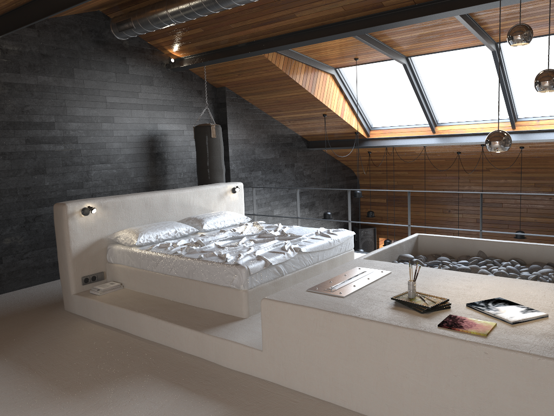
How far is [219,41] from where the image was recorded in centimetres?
670

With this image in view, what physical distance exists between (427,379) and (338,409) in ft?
2.05

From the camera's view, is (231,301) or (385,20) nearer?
(231,301)

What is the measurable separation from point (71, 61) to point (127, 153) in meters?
1.41

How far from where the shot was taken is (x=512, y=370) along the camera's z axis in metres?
2.26

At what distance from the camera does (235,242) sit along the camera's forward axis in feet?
16.0

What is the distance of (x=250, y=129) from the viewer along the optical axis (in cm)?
876

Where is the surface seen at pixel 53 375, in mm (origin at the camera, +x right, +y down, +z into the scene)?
(-1618, 1221, 3479)

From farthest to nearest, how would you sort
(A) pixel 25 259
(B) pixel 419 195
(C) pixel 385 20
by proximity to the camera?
1. (B) pixel 419 195
2. (A) pixel 25 259
3. (C) pixel 385 20

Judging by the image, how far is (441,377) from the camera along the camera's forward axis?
2475 mm

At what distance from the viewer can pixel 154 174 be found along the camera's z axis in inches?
289

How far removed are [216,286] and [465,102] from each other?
5.86 meters

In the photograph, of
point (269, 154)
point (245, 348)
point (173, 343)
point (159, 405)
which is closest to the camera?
point (159, 405)

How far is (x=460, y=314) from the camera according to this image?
108 inches

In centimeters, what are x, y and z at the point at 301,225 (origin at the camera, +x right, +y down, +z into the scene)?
(52, 38, 1015)

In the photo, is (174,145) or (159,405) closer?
(159,405)

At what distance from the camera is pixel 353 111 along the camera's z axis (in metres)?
8.90

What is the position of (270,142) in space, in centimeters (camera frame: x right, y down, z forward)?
(-13, -124, 921)

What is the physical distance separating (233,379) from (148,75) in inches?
206

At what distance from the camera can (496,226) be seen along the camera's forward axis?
10168mm

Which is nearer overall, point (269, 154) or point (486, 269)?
point (486, 269)

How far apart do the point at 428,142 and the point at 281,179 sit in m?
2.85

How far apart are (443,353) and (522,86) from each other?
615 cm
